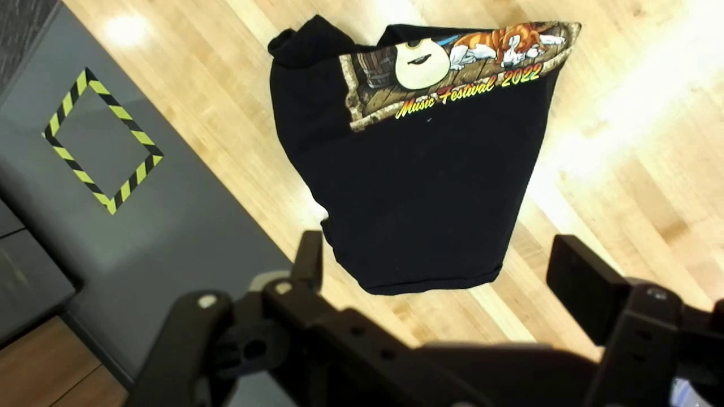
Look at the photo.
For my lab report, what is the width of the black garment?
A: 173 mm
B: 280 mm
C: 454 mm
B
